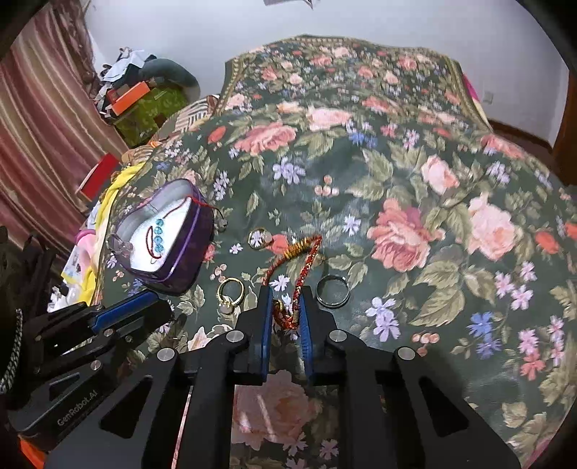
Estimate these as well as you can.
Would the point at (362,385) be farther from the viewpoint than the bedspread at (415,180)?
No
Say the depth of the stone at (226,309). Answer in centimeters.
14.6 cm
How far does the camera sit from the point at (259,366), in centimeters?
6.7 cm
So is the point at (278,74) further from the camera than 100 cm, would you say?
No
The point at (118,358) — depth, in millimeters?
82 mm
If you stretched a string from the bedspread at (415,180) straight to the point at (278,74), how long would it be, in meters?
0.535 m
